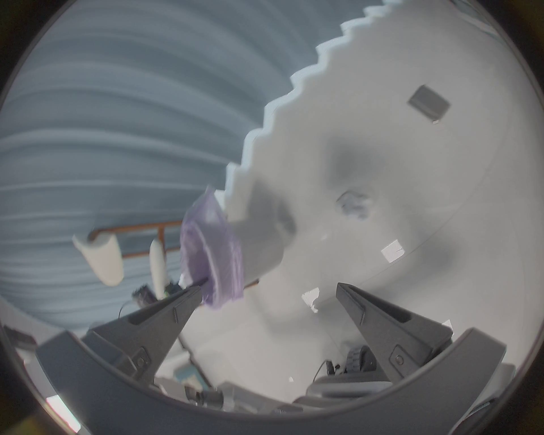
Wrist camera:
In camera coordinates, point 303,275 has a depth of 57.1 cm.
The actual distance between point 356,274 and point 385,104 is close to 56.9 cm.
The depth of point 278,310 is 65.6 cm.
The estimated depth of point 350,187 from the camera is 43.4 cm.
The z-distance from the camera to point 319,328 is 50.7 cm.
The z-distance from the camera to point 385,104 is 31.9 cm.
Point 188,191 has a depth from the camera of 75.9 cm.
